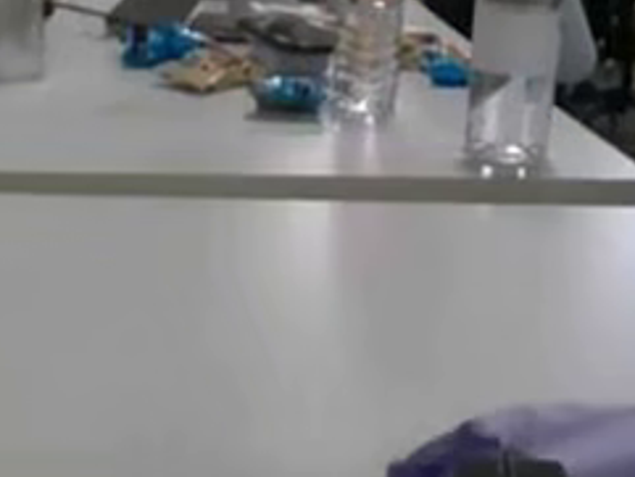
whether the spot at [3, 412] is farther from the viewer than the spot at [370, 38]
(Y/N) N.
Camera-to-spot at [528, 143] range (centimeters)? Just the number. 65.6
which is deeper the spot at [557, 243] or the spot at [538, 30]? spot at [538, 30]
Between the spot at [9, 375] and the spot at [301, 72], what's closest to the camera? spot at [9, 375]
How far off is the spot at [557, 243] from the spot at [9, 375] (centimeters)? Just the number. 30.9
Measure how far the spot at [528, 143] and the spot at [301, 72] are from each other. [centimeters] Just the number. 32.3
